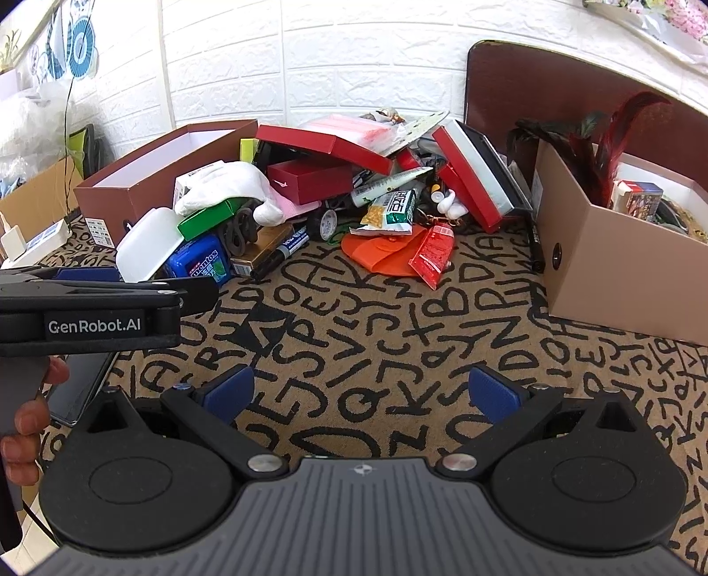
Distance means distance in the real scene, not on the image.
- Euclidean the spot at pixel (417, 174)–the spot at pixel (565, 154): 17.7 cm
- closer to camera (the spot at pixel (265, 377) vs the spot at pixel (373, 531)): The spot at pixel (373, 531)
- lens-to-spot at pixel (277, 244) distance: 35.0 cm
